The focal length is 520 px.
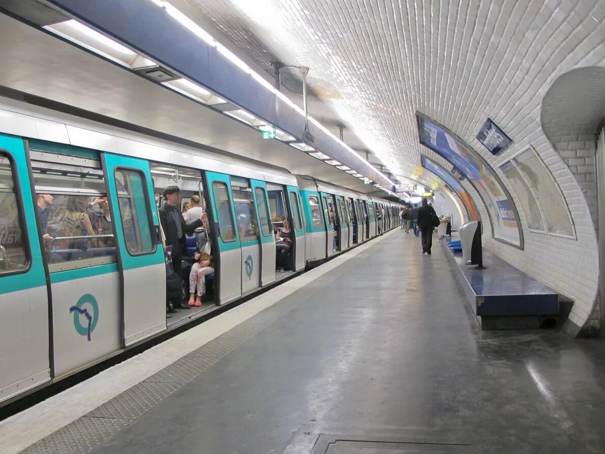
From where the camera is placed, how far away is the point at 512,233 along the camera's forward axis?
29.7 feet

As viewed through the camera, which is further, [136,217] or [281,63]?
[281,63]

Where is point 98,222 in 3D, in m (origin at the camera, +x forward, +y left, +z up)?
(4.78, 1.90, 0.05)

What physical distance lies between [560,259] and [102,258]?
492cm

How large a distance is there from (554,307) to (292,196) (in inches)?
276

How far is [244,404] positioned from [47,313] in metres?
1.65

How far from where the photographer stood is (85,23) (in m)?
3.88

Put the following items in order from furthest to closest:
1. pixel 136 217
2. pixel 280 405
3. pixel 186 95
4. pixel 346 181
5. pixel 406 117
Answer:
pixel 346 181 → pixel 406 117 → pixel 186 95 → pixel 136 217 → pixel 280 405

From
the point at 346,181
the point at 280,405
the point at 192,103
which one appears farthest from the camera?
the point at 346,181

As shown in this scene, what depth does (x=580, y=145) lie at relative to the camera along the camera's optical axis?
16.1 ft

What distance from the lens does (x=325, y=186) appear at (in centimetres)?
1561

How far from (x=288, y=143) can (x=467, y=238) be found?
3975 mm

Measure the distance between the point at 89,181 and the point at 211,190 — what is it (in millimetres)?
2494

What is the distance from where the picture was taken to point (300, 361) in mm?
4746

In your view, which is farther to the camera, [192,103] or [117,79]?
[192,103]

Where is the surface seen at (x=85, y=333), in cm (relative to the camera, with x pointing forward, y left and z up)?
(436, 185, -91)

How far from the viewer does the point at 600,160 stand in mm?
4764

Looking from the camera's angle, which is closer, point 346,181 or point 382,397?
point 382,397

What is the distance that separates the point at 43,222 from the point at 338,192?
13702mm

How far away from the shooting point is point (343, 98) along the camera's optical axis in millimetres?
9986

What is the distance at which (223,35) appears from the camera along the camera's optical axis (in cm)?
709

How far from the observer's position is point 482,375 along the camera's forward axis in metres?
4.15

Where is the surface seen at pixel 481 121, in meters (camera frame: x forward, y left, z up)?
(6.75, -2.33, 1.37)
